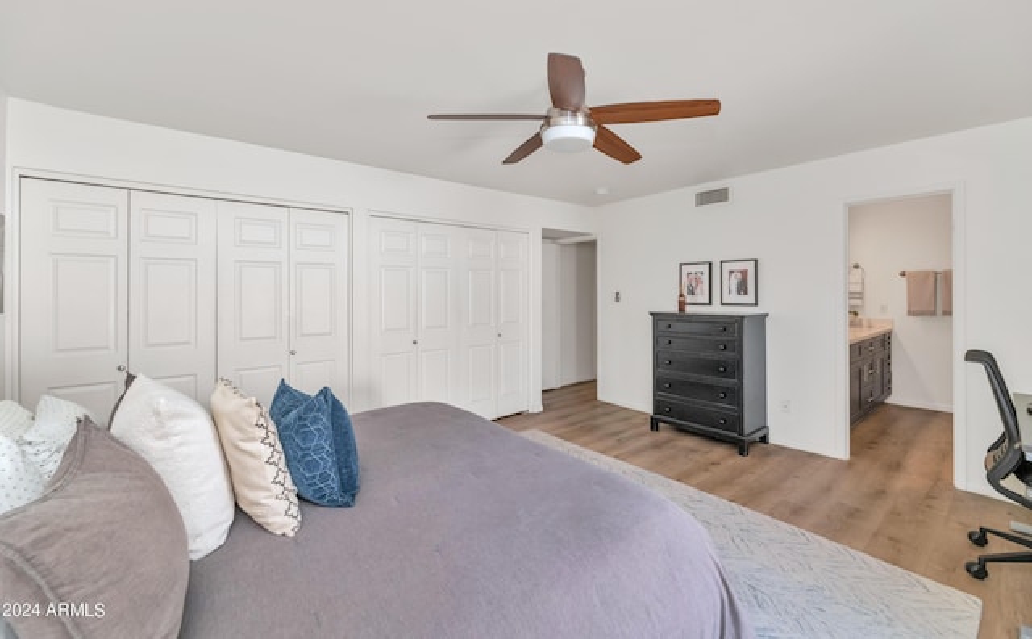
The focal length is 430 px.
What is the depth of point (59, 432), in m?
1.053
